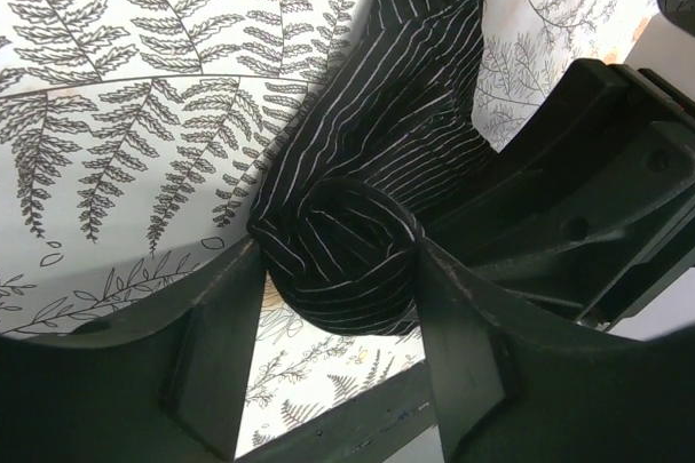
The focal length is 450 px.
Is the striped cloth at (385,154) right of the gripper or left of it?
A. left B. right
Answer: B
Tell me how far into the scene the striped cloth at (385,154) sits, measured from the camera.
A. 0.069 m B. 0.162 m C. 0.045 m D. 0.105 m
Answer: B
